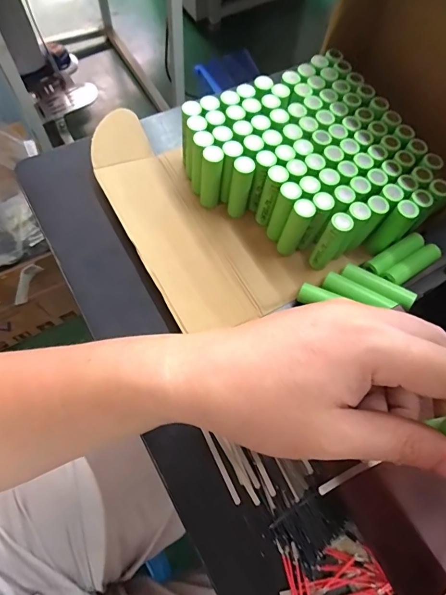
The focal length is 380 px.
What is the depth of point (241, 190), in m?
0.34
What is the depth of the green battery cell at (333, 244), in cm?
32.9
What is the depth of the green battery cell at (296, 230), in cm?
33.7
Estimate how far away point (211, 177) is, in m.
0.34
